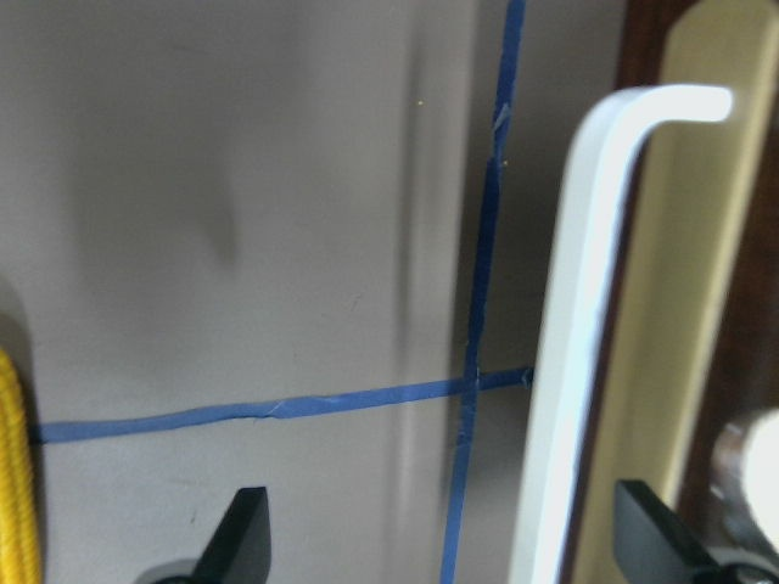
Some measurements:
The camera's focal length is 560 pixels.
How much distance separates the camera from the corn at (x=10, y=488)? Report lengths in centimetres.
19.8 cm.
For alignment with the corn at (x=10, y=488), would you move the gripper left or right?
Left.
